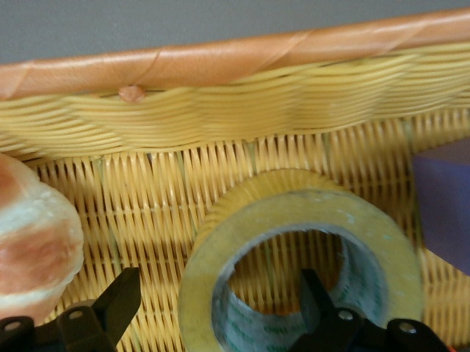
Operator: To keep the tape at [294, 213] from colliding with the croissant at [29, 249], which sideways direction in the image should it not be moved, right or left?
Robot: left
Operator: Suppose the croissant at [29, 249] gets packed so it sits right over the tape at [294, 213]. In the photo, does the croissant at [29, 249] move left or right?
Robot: right
